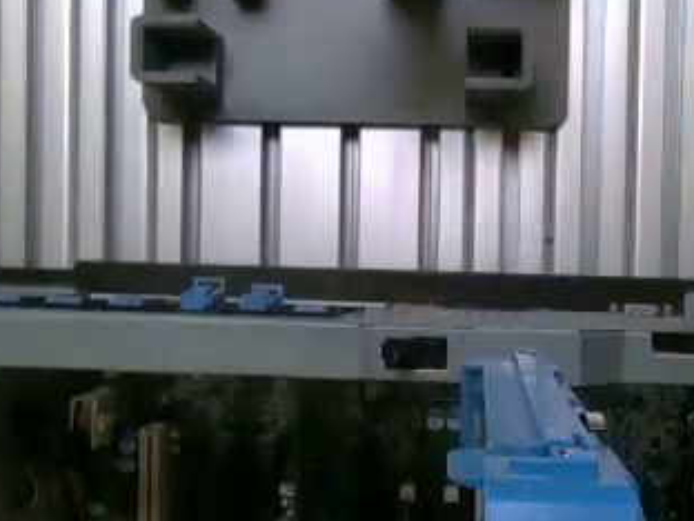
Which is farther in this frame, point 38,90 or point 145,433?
point 38,90

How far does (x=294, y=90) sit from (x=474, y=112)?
0.089 meters

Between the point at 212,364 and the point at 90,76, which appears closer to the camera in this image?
the point at 212,364

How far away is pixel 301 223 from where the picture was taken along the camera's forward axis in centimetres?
44.0

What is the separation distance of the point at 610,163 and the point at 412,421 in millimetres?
159

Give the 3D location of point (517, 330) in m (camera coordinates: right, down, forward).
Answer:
(0.051, 0.021, 0.257)

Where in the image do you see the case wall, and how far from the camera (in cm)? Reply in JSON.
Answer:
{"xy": [308, 343], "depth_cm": 26.5}

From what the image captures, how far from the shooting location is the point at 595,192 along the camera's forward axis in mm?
420

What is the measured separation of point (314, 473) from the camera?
411 mm

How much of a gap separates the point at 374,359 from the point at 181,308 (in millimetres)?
75

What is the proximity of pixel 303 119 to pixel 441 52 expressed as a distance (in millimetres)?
75

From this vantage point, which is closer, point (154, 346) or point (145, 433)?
point (154, 346)

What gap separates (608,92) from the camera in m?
0.420

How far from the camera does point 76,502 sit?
0.427m

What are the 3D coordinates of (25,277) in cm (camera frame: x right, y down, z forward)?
(-15.6, 0.9, 45.3)

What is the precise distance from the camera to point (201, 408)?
1.390 feet

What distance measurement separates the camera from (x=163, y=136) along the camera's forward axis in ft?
1.477

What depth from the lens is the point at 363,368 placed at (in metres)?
0.263
